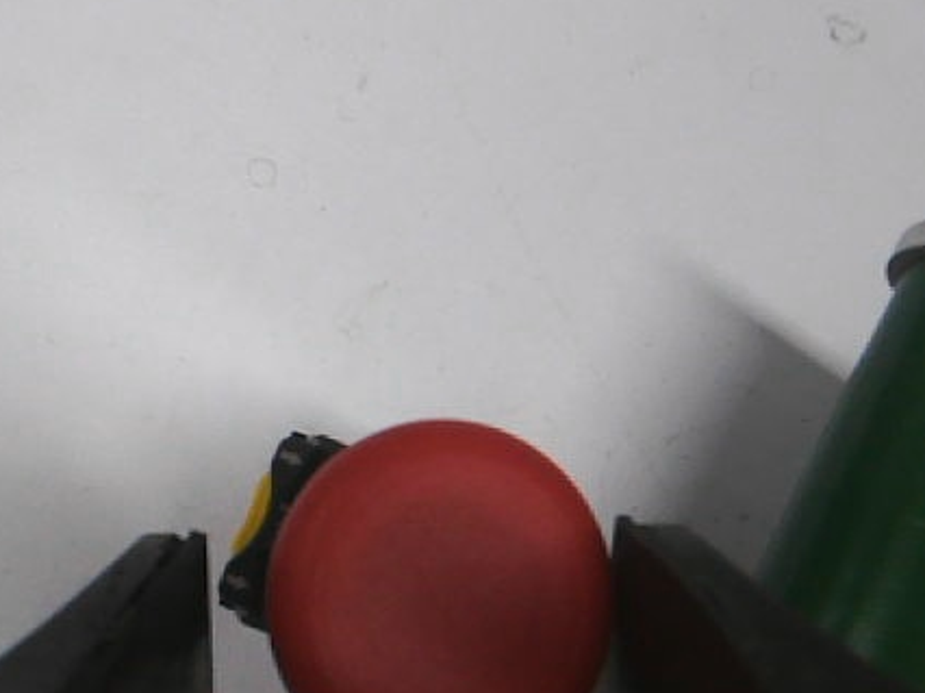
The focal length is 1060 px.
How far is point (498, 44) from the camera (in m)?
0.21
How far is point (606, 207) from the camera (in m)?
0.21
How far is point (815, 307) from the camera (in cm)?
21.6
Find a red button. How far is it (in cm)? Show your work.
Pixel: (437, 587)
Endpoints: (268, 601), (609, 601)
Apparent size = 609 - 268 = 341 px
Physical size ≈ 3.8 cm
Depth = focal length * physical size / apparent size = 1060 * 3.8 / 341 = 11.8 cm
